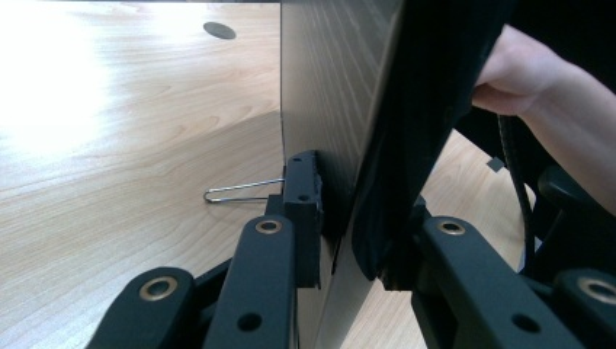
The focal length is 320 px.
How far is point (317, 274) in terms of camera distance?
0.088m

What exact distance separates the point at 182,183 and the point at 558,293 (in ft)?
0.859

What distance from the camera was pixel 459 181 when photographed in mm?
445

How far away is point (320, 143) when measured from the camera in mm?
112

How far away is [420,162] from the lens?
6.2 cm

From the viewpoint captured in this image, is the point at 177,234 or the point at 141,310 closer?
the point at 141,310

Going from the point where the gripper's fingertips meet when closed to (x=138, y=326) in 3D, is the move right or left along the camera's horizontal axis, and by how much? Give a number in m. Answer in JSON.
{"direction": "left", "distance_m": 0.038}

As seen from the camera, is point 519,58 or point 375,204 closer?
point 375,204

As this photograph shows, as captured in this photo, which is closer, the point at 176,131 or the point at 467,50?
the point at 467,50

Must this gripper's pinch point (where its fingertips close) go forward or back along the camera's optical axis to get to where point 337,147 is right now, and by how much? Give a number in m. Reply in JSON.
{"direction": "back", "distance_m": 0.029}

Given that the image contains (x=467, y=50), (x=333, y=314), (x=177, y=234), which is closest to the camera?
(x=467, y=50)

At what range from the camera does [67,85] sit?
29.4 cm

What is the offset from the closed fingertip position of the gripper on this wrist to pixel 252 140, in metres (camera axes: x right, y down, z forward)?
(-0.070, -0.039, 0.229)

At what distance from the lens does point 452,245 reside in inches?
2.70

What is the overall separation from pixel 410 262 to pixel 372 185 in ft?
0.096

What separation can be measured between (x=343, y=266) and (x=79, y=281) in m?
0.193

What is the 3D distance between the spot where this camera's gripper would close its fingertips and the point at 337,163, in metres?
0.030

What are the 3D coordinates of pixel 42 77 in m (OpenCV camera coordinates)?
(-0.245, -0.089, 0.289)

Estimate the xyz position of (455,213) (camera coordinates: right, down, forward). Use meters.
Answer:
(0.183, 0.048, 0.391)

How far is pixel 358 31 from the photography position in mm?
64

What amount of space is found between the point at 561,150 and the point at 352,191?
337 mm

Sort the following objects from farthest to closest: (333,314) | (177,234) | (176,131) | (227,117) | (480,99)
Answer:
(227,117) > (176,131) > (480,99) > (177,234) > (333,314)

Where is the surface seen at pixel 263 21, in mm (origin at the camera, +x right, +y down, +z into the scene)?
(-79, -273, 559)

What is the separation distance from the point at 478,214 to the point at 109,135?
425 mm

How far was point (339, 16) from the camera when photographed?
3.12 inches

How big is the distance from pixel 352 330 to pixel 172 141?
22.8 cm

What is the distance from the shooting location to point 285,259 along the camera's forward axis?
0.065 meters
